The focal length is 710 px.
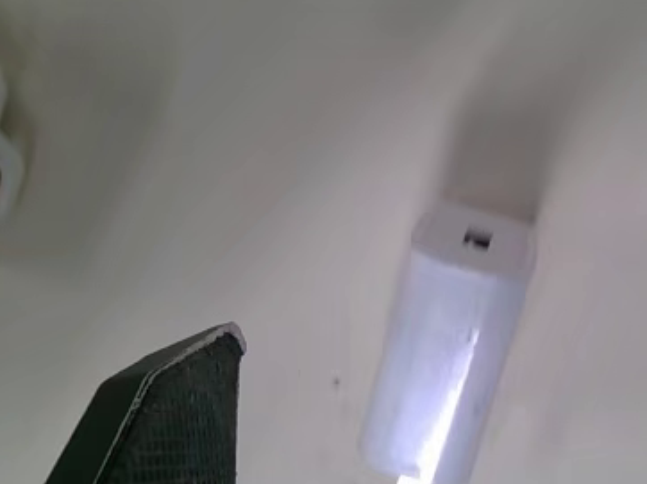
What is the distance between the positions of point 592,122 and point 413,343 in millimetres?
54

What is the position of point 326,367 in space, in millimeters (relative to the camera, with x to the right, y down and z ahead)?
(1, 28, 157)

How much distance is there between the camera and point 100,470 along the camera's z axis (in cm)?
6.9

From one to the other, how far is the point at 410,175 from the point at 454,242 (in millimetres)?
21

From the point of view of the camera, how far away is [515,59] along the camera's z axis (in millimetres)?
131

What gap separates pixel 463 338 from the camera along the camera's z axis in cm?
12.5

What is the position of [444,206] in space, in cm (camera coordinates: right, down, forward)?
(2.5, -0.7, 14.2)

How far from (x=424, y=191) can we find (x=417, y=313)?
28 mm

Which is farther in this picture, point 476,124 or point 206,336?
point 476,124

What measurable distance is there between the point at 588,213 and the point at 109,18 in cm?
10.3

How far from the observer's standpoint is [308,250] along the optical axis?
15.4 cm

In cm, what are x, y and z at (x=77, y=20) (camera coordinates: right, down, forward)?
(-4.9, -4.5, 15.0)

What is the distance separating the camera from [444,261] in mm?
124

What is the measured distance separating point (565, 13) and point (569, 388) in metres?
0.074

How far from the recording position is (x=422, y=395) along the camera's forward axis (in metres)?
0.131

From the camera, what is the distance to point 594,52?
12.6cm

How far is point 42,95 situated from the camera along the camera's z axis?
157mm

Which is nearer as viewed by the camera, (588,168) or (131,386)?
(131,386)

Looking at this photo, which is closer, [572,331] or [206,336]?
[206,336]

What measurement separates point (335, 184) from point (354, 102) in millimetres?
17

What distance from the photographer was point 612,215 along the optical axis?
0.436 feet
